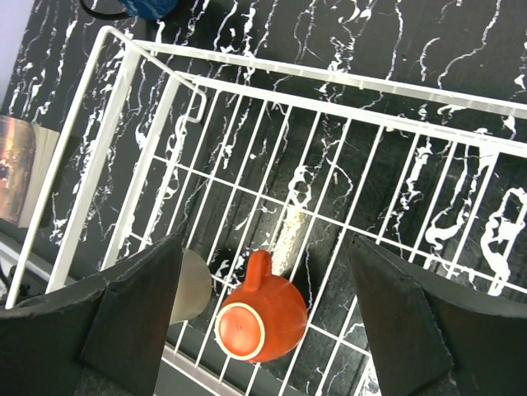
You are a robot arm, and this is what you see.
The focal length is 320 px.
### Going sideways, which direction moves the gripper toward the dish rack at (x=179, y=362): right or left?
Left.

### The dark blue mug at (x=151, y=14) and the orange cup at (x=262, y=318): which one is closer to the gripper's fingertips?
The orange cup.

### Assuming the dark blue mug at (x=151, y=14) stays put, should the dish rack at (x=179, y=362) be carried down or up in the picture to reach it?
Up.

